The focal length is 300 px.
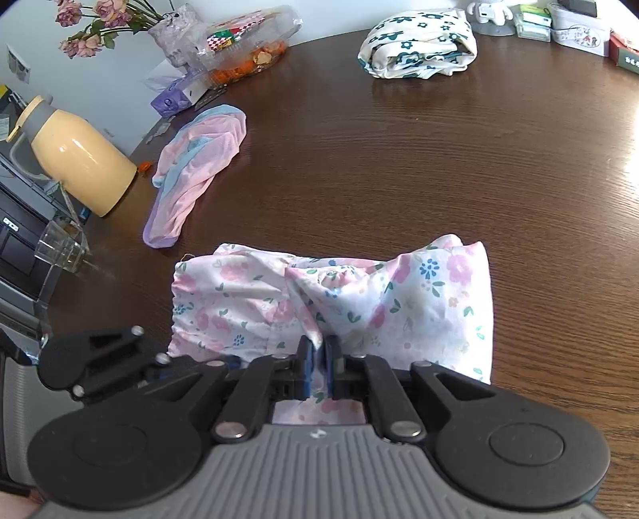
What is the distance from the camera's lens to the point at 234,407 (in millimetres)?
64

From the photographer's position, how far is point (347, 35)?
461 mm

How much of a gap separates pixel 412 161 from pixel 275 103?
0.27m

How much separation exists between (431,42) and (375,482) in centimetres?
37.8

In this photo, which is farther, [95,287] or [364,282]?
[95,287]

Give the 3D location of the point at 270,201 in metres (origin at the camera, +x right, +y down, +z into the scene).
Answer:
(-0.050, -0.069, 0.291)

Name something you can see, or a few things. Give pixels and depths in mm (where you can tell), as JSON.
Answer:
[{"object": "pink-and-blue garment", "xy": [196, 168], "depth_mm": 360}, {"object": "tabletop", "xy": [399, 168], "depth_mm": 243}, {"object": "yellow jug", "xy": [80, 156], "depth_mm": 416}, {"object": "clear plastic box", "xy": [244, 44]}, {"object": "bundled flowered cloth", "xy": [419, 40], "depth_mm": 252}, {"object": "floral garment", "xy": [419, 304], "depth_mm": 128}]

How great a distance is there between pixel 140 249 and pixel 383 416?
0.42 meters

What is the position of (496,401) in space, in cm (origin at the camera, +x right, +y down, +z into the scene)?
(4.4, 3.3, 6.0)

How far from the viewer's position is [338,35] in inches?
18.85

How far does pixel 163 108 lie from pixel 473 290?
799 mm

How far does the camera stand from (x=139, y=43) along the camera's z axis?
0.63 metres

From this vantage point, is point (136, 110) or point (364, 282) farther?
point (136, 110)

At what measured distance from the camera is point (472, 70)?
0.892 feet

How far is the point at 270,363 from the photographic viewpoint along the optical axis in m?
0.09

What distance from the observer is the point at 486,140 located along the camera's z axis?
0.721 ft

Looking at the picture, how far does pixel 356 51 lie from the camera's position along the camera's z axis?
402 millimetres

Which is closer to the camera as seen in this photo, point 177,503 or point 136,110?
point 177,503
